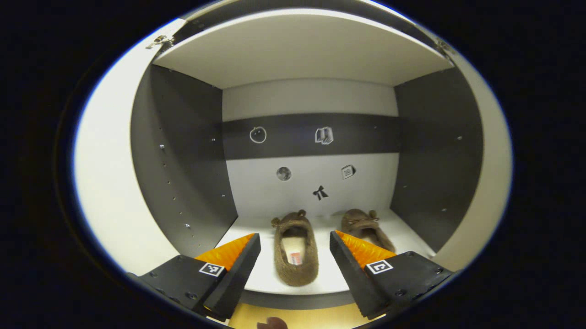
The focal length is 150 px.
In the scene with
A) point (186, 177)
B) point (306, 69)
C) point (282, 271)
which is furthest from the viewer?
point (306, 69)

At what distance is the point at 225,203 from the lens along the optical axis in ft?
1.167

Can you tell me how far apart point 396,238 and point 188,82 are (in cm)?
60.3

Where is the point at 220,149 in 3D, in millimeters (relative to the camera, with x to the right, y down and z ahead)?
(-190, -53, 351)

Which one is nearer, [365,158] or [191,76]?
[191,76]

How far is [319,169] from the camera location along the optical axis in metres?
0.372

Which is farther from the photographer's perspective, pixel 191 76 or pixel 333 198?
pixel 333 198

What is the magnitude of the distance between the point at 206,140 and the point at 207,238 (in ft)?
0.813

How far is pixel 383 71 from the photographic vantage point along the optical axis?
216mm

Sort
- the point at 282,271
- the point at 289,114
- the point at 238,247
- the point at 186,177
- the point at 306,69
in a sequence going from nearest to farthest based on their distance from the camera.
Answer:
the point at 238,247
the point at 282,271
the point at 186,177
the point at 306,69
the point at 289,114

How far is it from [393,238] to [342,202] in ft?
0.636

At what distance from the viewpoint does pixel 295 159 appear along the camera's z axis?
369 mm

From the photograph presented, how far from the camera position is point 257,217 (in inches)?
16.47

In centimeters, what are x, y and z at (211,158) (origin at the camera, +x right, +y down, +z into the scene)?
(-19.1, -2.2, 30.7)

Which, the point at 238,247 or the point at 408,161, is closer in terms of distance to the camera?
the point at 238,247

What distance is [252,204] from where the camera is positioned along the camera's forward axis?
0.410m

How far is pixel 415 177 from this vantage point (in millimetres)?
266

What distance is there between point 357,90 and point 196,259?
0.462 metres

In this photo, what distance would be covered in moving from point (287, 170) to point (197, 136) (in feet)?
0.777

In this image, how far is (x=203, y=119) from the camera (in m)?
0.267

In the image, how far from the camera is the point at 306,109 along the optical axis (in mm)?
336

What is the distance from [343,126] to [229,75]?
313mm

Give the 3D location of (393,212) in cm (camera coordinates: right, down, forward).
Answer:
(31.9, 16.5, 36.0)
